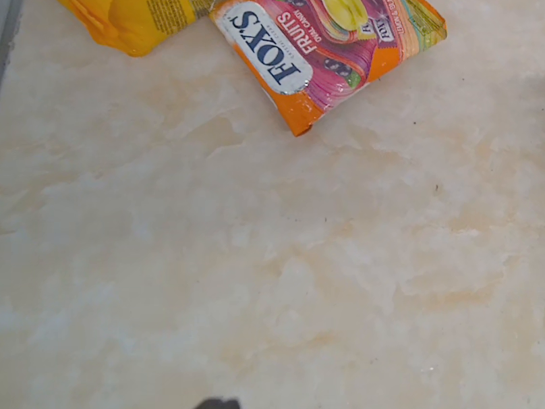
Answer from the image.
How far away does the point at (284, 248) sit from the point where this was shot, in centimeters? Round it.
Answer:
34 cm
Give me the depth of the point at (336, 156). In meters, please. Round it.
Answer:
0.36 m
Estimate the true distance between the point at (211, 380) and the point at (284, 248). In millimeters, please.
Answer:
86 mm
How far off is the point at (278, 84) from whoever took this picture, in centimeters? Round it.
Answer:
36 cm
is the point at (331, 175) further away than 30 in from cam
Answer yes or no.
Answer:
no
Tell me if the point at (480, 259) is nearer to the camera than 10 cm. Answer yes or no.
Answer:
no
